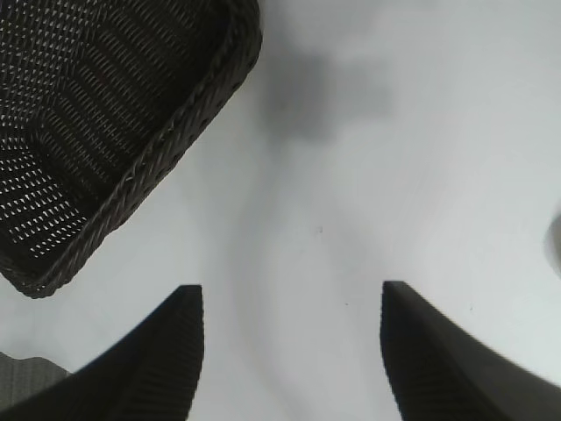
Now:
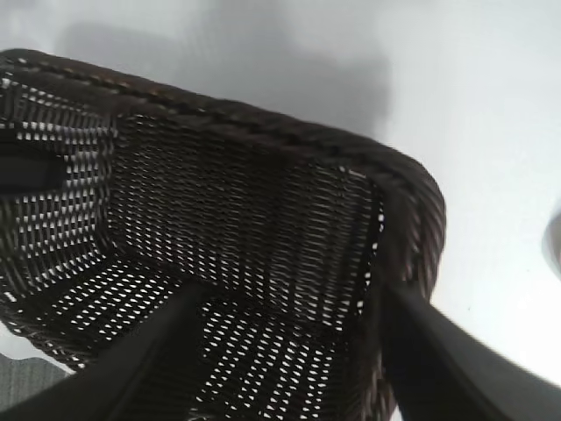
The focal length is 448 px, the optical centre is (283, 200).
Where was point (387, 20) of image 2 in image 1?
[402, 19]
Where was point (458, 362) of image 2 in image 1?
on the gripper
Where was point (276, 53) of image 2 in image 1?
[295, 52]
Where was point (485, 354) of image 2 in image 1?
on the gripper
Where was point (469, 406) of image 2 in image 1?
on the gripper
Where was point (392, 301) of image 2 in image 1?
on the gripper
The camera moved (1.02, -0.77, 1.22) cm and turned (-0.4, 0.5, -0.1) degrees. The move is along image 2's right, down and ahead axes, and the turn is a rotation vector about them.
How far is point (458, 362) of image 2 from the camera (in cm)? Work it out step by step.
Match in image 1: it moves with the camera, so can't triangulate
Depth ≈ 8.0 cm
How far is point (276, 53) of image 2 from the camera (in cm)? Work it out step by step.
Match in image 1: (295, 52)
Lens distortion: small
With the camera's turn undone = (295, 52) rotated by (0.4, -0.5, 0.1) degrees = (291, 49)
Parallax in x = 291 - 276 = 15 px
Pixels from centre = 291 - 283 = 8 px
Depth = (focal length * move right - pixels from centre * move ahead) / parallax = (448 * 1.02 - 8 * 1.22) / 15 = (456.96 - 9.76) / 15 = 447.2 / 15 = 29.8 cm
